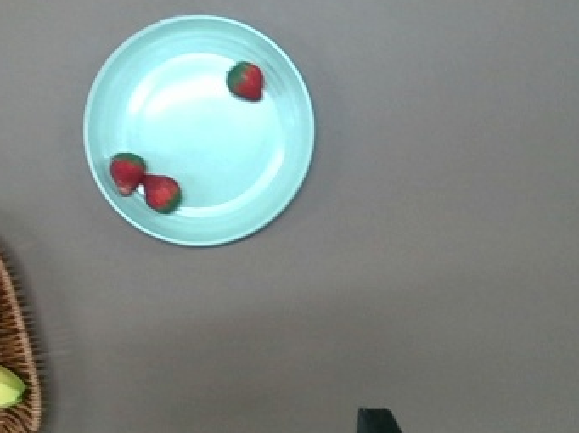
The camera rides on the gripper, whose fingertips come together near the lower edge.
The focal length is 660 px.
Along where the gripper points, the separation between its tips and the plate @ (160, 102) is 43.3cm.
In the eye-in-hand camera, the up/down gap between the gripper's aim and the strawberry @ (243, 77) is 10.9cm up.
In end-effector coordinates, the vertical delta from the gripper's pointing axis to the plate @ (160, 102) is 8.8cm up.
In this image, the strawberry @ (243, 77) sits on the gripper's right.
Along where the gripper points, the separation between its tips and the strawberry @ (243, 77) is 40.3cm.
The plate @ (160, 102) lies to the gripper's left.
